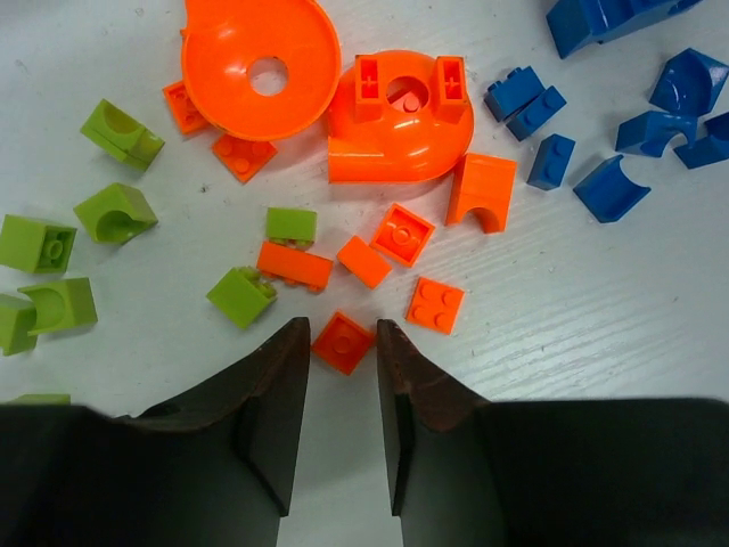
Compute the position of the orange square relative to the camera in centimetres. Axis convention: x right, y down, z forward. Answer: 2.3, 0.8, 15.2
